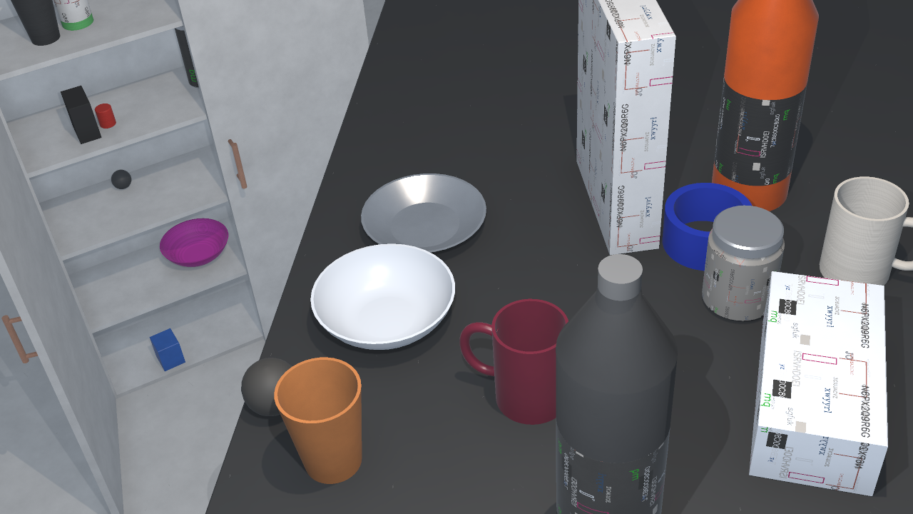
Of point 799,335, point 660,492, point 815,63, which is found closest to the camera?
point 660,492

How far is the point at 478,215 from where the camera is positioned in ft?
4.114

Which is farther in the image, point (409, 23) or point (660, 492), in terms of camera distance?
point (409, 23)

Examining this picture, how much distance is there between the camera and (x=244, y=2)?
1.940m

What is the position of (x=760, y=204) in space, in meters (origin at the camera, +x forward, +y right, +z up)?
(1.247, 0.347, 0.060)

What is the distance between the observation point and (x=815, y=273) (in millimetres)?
1175

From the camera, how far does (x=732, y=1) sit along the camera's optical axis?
162.1cm

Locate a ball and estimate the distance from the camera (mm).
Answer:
[263,385], 1035 mm

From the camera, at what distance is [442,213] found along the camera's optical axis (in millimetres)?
1284

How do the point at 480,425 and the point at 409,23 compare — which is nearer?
the point at 480,425

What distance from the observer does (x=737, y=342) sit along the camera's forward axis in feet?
3.632

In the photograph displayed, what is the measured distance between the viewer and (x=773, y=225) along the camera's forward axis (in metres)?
1.083

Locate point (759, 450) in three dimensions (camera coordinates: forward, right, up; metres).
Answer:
(0.959, 0.266, -0.170)

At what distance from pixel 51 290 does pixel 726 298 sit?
1.295m

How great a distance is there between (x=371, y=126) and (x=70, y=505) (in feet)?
3.810

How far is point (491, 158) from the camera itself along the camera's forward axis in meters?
1.366

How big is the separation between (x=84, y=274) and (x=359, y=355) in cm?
139.9

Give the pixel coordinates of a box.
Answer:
(624,117)

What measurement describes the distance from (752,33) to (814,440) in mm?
425
